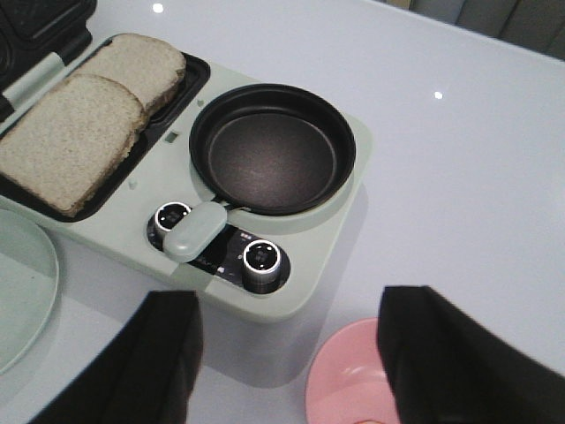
> The round black pan @ <273, 145> vs pixel <433, 359>: is the first one nearer the camera?
No.
> So how far away from us is pixel <475, 78> in this picture (metres)?
0.635 metres.
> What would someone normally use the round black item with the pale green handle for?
Frying food, such as eggs
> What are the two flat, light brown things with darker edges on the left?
Slices of bread
> How far does pixel <237, 253> sit from the round black pan @ <273, 145> (metres)?
0.134 metres.
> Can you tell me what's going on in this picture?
A pale green breakfast appliance with bread slices and a small black pan sits on a white surface, with a pink dish and a pale green dish nearby and dark gripper fingers in the foreground.
